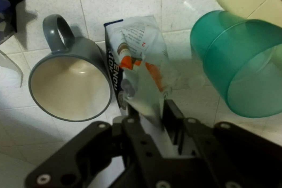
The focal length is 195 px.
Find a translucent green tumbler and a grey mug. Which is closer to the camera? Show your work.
Translucent green tumbler: pixel (234, 63), depth ≈ 17.7 cm
Grey mug: pixel (69, 89), depth ≈ 27.8 cm
Compare the depths: 17.7 < 27.8
Answer: translucent green tumbler
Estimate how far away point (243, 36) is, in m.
0.186
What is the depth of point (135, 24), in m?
0.226
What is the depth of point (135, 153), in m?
0.089
